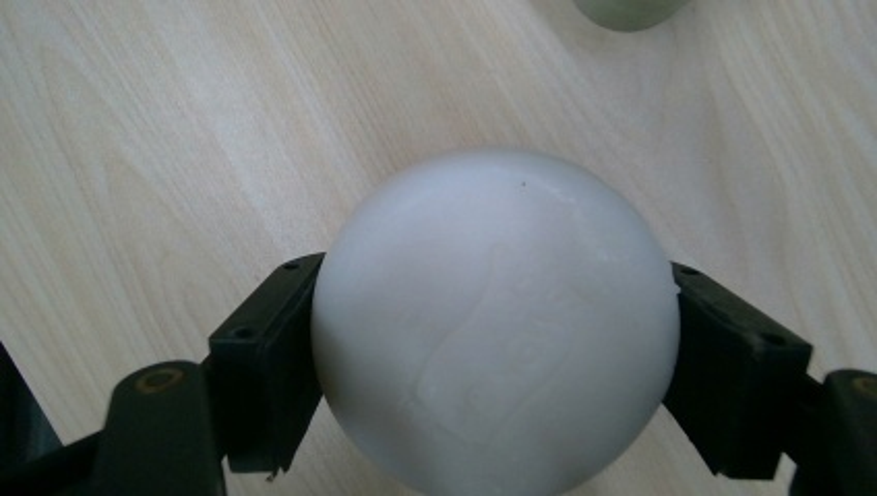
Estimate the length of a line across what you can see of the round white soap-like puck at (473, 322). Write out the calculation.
Physical span ≈ 6.1 cm
Edges: (313, 322), (677, 322)
Apparent span = 677 − 313 = 364 px
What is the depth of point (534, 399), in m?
0.069
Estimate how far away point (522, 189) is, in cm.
6.9
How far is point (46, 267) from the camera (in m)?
0.159
